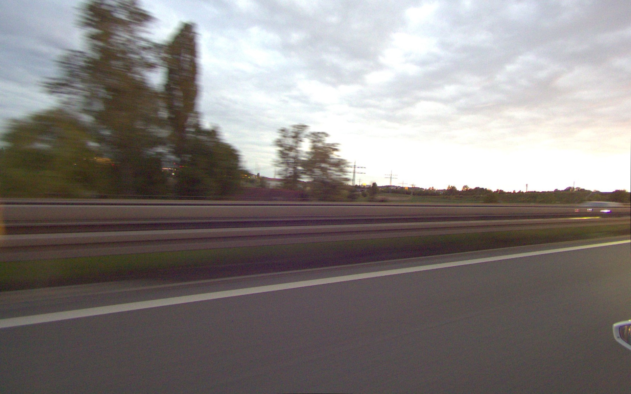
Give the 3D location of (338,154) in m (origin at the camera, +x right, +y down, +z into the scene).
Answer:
(3.55, -7.31, 54.75)

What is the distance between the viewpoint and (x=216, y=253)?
6491mm

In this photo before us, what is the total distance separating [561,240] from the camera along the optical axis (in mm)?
11352

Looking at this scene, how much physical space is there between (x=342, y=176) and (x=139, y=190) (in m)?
36.1

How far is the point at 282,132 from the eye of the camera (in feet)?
227

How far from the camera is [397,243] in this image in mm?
8685

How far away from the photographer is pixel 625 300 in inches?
191

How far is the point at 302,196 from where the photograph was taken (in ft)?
179

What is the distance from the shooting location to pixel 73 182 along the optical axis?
43.5 metres

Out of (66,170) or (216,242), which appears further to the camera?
(66,170)

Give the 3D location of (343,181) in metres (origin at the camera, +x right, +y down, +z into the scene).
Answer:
(4.11, -2.72, 51.84)

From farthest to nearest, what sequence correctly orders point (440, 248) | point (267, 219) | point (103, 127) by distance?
point (103, 127), point (267, 219), point (440, 248)

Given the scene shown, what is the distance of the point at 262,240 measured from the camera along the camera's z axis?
6.19 m

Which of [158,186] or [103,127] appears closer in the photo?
[103,127]

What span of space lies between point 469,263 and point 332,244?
3196 mm

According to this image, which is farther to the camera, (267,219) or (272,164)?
(272,164)

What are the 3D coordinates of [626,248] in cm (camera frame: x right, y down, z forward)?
(986, 150, 1034)

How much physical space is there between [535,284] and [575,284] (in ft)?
2.62

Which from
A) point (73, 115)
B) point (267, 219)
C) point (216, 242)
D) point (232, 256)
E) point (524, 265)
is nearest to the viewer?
point (216, 242)

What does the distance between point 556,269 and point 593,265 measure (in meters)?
1.29

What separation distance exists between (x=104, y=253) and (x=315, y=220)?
20.7 feet

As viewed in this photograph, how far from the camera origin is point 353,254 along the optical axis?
25.0 feet

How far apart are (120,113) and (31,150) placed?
10551 millimetres
